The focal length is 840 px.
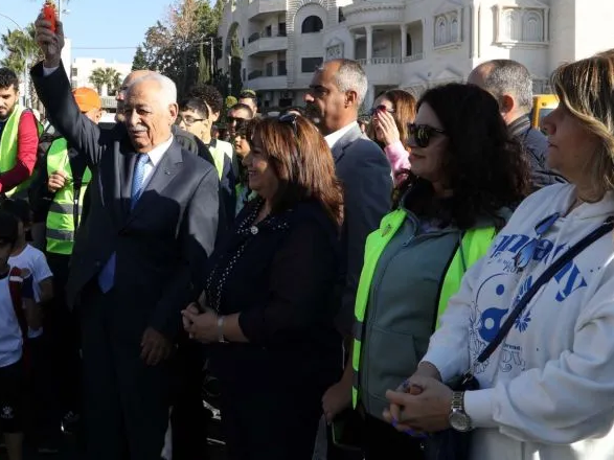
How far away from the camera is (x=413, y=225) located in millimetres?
3080

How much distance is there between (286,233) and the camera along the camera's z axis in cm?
351

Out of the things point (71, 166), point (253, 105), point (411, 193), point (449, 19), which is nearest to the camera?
point (411, 193)

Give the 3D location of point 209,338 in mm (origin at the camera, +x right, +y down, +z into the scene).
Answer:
(-413, 459, 3552)

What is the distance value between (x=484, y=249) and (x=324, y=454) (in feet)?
9.23

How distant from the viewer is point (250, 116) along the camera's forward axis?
816cm

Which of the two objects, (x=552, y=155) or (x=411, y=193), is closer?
(x=552, y=155)

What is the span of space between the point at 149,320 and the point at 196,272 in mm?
345

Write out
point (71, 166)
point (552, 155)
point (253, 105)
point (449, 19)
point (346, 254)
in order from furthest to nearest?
point (449, 19), point (253, 105), point (71, 166), point (346, 254), point (552, 155)

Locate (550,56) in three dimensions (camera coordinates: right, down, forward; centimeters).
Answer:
(1199, -853, 4266)

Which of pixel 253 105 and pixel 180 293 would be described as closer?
pixel 180 293

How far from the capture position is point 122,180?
4353 millimetres

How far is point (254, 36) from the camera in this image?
216 feet

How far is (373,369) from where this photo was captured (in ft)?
9.90

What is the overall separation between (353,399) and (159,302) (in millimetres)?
1321

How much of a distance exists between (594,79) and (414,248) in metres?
1.07

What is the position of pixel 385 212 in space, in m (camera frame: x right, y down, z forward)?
(0.37, -0.08, 4.04)

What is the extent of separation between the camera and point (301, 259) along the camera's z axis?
343 centimetres

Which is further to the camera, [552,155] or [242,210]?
[242,210]

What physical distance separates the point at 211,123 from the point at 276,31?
58.3 meters

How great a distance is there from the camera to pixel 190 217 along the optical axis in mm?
4274

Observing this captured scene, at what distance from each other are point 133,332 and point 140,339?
0.05 metres

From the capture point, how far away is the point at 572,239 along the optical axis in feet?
7.01
